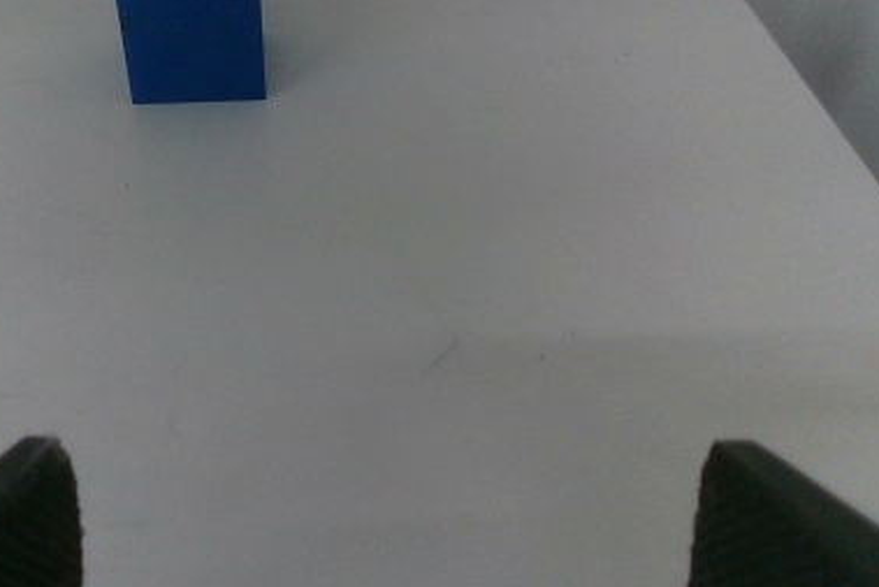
<question>Forward distance along the gripper's axis, fingertips to the blue cube @ [191, 8]? I need it in inches.</question>
<answer>around 10.7 in</answer>
<question>What's the sideways correction so the jaws line up with the blue cube @ [191, 8]? I need it in inches.</question>
<answer>left 2.3 in</answer>
